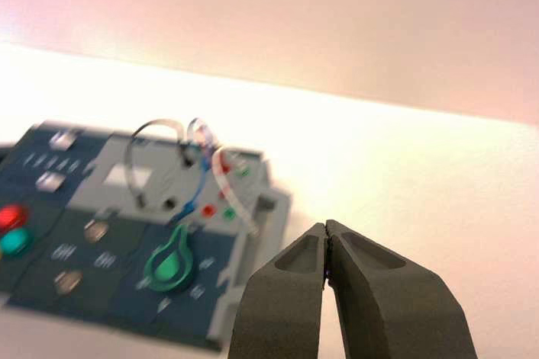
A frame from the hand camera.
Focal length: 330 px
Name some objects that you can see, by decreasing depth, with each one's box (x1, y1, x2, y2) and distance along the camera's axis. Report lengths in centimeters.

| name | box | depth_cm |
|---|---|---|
| black cable | [124, 119, 194, 209] | 37.1 |
| blue cable | [169, 127, 214, 224] | 35.8 |
| green key | [144, 225, 193, 292] | 30.4 |

